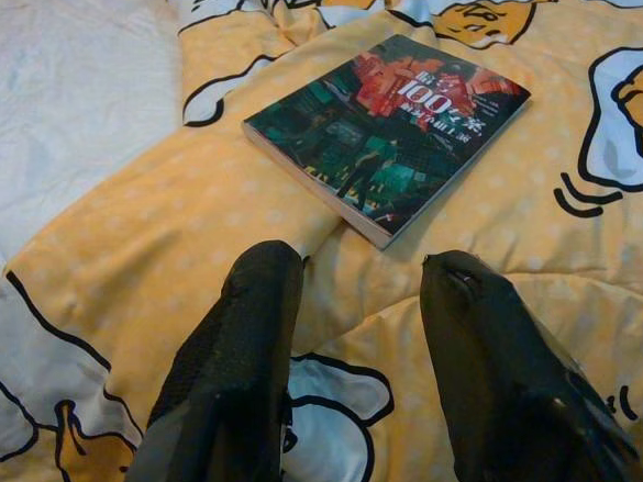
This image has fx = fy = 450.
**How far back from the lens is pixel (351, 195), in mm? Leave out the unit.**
300

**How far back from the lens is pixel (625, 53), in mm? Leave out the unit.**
400

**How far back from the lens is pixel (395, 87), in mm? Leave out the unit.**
372

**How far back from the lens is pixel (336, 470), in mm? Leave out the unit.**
326

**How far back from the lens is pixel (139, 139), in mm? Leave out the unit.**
425

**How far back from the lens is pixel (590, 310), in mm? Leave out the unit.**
291

